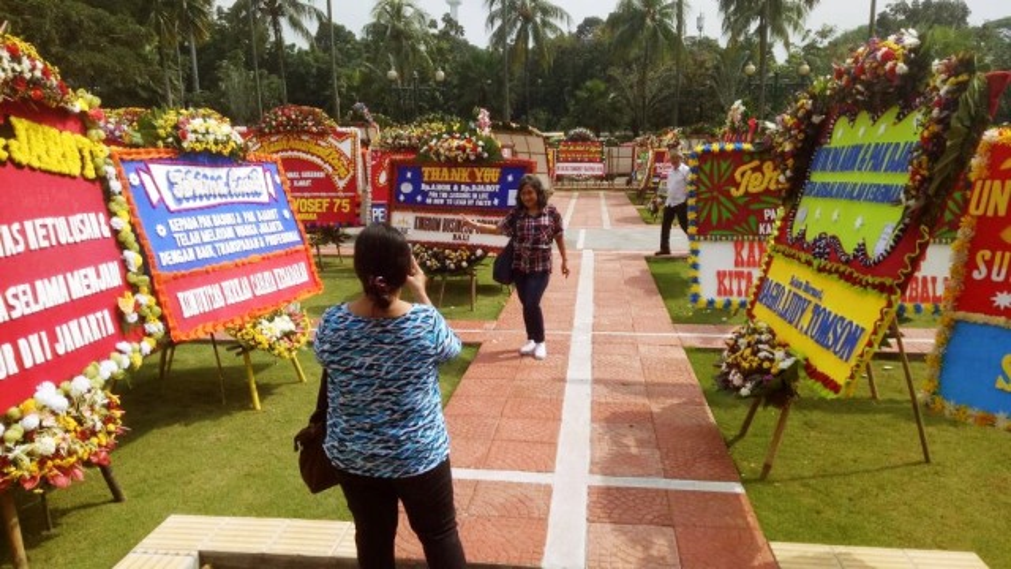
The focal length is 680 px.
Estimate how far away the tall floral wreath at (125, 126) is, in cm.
494.9
